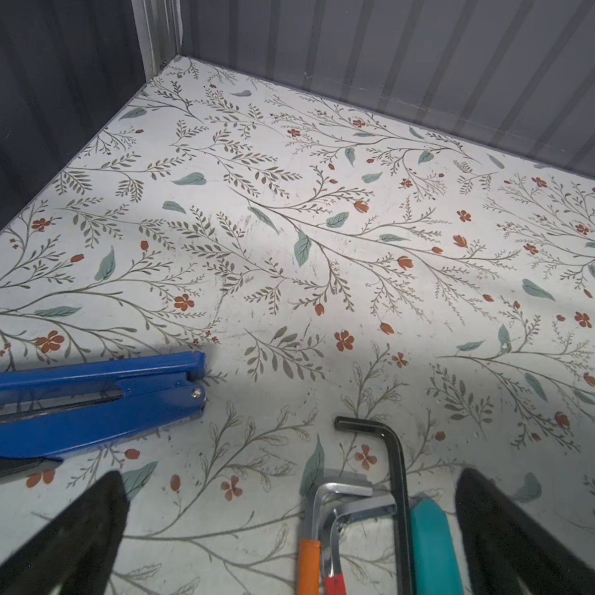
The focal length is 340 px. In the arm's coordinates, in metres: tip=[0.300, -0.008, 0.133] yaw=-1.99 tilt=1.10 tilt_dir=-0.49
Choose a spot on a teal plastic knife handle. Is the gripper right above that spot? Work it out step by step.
Teal plastic knife handle: pixel (436, 561)
Going straight down, the gripper lands at: (258, 524)
Error right in the picture ≈ 0.099 m
Error up in the picture ≈ -0.016 m
Picture right, in the arm's axes = (cos(yaw), sin(yaw)) = (cos(-1.99), sin(-1.99)) = (-0.407, -0.913)
Picture up, in the arm's axes = (-sin(yaw), cos(yaw)) = (0.913, -0.407)
Move = error right × picture right + error up × picture up = 0.099 × (-0.407, -0.913) + (-0.016) × (0.913, -0.407) = (-0.055, -0.084) m
Goal = tip + move = (0.300, -0.008) + (-0.055, -0.084) = (0.245, -0.092) m
Distance to move = √((-0.055)² + (-0.084)²) = 0.100 m
Lined up (within 0.02 m)? 0.100 ≥ 0.02, so no
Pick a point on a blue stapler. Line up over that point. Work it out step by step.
Blue stapler: pixel (151, 393)
Going straight down, the gripper lands at: (258, 524)
Error right in the picture ≈ -0.067 m
Error up in the picture ≈ 0.060 m
Picture right, in the arm's axes = (cos(yaw), sin(yaw)) = (cos(-1.99), sin(-1.99)) = (-0.407, -0.913)
Picture up, in the arm's axes = (-sin(yaw), cos(yaw)) = (0.913, -0.407)
Move = error right × picture right + error up × picture up = -0.067 × (-0.407, -0.913) + 0.060 × (0.913, -0.407) = (0.082, 0.037) m
Goal = tip + move = (0.300, -0.008) + (0.082, 0.037) = (0.382, 0.029) m
Distance to move = √(0.082² + 0.037²) = 0.090 m
Lined up before moving (within 0.02 m)? 0.090 ≥ 0.02, so no
